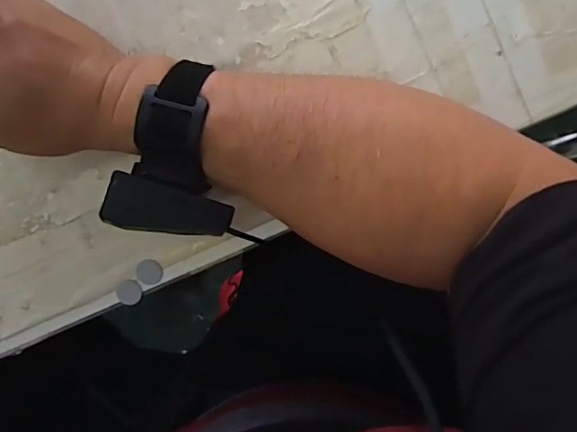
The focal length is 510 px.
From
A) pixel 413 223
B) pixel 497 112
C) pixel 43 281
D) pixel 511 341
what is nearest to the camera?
pixel 511 341

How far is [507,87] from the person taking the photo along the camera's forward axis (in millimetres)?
309

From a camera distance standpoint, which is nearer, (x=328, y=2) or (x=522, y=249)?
(x=522, y=249)

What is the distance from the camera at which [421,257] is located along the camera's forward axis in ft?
0.843

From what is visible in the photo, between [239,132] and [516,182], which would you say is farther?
[239,132]

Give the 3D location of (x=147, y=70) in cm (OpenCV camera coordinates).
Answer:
(-7.6, -7.9, 27.8)

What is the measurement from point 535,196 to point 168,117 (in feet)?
0.617

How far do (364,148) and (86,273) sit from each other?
21.8 centimetres

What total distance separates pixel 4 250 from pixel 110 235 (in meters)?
0.079

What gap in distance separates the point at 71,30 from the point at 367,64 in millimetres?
170

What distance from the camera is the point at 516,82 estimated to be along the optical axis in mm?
308

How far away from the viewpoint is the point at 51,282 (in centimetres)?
36.2

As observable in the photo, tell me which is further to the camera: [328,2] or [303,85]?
[328,2]

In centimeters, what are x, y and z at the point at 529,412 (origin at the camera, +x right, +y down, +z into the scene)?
(9.4, 7.6, 19.6)

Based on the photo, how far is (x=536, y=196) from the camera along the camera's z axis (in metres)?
0.235

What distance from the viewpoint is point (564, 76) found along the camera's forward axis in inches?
11.97

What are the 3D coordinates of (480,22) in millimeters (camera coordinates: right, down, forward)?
(117, -119, 304)

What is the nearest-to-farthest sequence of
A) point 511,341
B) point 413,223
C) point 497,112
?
point 511,341 → point 413,223 → point 497,112

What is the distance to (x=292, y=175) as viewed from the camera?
0.263 meters

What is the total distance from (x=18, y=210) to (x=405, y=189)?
27.1 cm

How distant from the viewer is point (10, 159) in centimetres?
35.7

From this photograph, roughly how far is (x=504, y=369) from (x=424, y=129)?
4.52 inches

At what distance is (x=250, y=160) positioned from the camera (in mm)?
265
